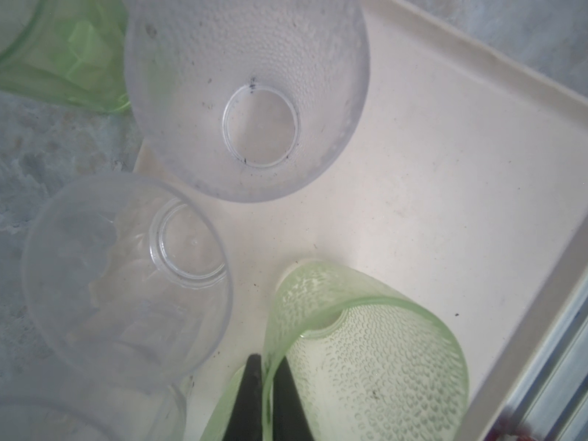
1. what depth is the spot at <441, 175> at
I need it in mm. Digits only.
163
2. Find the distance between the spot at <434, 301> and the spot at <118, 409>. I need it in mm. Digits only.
180
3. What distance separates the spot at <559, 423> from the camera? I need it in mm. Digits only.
194
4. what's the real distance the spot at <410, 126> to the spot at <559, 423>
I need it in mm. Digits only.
227
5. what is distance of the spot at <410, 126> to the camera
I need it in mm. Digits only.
158
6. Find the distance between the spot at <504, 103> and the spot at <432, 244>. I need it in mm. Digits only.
88
